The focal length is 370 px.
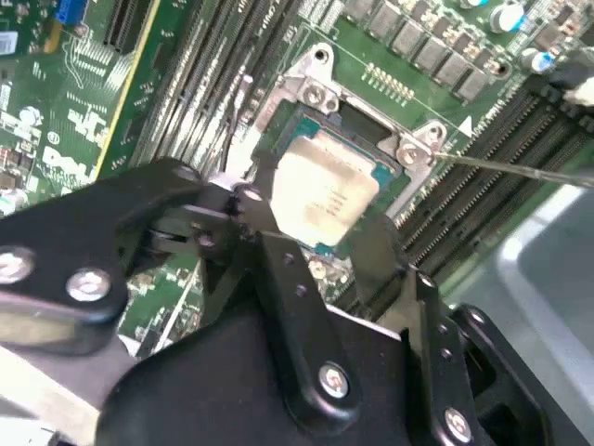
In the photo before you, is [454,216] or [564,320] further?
[454,216]

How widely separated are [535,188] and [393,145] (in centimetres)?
7.0

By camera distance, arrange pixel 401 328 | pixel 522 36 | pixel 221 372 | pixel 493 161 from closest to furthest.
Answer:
pixel 221 372 < pixel 401 328 < pixel 522 36 < pixel 493 161

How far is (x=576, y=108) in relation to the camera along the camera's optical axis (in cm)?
13.4

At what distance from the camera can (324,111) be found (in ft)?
0.489

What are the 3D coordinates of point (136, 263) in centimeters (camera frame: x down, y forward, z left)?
(1.1, 9.7, 4.2)

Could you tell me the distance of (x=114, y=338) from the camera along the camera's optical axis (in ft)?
0.214

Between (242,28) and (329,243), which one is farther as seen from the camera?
(329,243)

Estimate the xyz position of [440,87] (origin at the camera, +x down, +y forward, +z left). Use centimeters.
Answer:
(-5.3, 14.5, -5.8)

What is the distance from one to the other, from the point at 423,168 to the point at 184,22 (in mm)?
112

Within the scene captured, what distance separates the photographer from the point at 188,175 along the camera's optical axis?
10.8 centimetres

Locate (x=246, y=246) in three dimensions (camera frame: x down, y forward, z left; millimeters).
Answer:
(7, 99, 13)

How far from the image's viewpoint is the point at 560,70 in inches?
5.12

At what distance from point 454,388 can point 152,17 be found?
0.413 feet

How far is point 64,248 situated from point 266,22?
4.32 inches

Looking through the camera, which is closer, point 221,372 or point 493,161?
point 221,372

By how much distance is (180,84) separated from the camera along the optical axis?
146 millimetres

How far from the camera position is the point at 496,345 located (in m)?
0.104

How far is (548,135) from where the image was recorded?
15.1cm

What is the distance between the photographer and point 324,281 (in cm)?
19.3

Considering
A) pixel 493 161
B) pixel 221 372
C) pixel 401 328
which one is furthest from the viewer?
pixel 493 161

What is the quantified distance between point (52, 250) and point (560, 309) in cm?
16.8

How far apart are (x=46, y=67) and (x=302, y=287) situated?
5.65 inches
